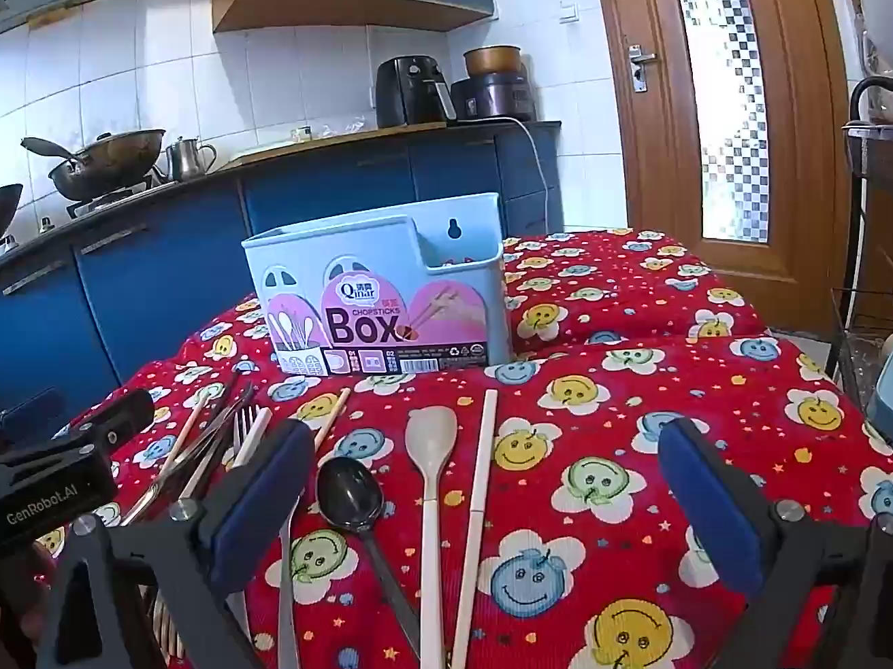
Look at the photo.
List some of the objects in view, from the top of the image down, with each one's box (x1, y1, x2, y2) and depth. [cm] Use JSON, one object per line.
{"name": "brown pot", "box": [464, 46, 521, 76], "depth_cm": 141.0}
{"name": "black air fryer", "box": [375, 56, 456, 127], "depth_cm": 124.3}
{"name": "metal kettle", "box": [166, 138, 217, 182], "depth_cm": 91.2}
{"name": "light blue chopsticks box", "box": [242, 193, 511, 375], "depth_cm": 26.3}
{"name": "black spoon", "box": [316, 457, 420, 658], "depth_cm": 16.4}

